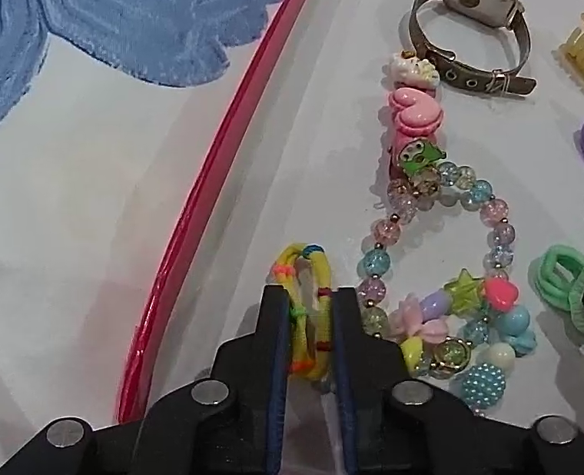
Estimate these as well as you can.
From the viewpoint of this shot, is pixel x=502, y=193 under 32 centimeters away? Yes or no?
Yes.
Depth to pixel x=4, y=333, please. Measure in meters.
0.106 meters.
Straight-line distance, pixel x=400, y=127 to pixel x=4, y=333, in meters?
0.136 meters.
